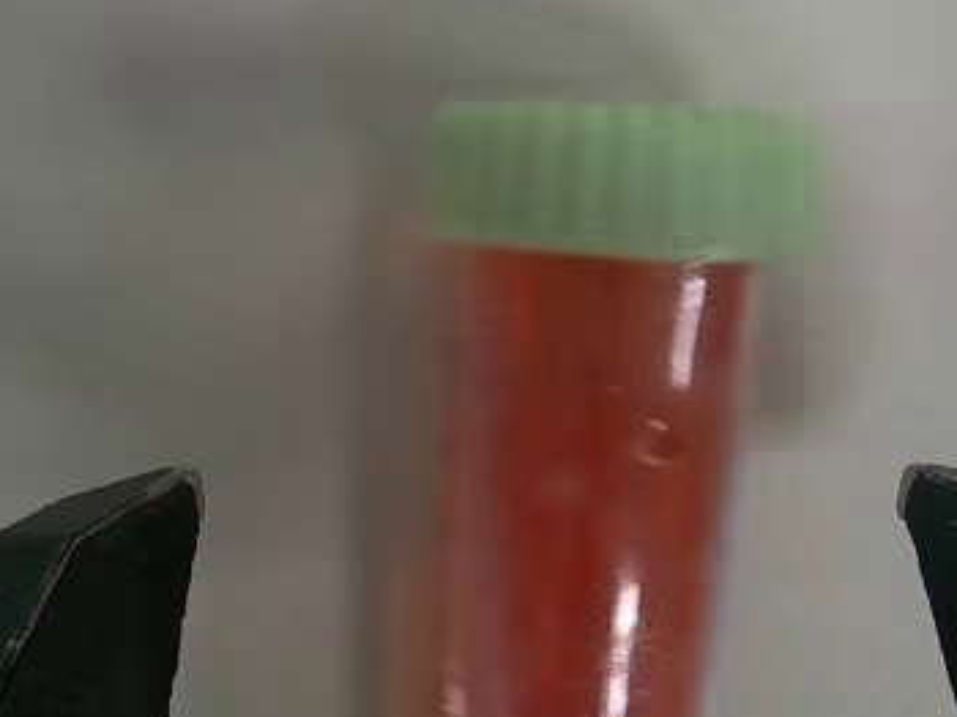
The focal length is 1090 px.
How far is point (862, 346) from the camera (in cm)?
11.5
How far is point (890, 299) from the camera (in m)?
0.11
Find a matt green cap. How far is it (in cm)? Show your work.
Pixel: (646, 181)
Endpoints: (622, 255), (626, 104)
Apparent size = √((626 − 622)² + (255 − 104)²) = 151 px
Physical size ≈ 1.3 cm
Distance from the camera = focal length × physical size ÷ apparent size = 1090 × 1.3 ÷ 151 = 9.4 cm
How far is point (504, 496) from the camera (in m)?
0.10
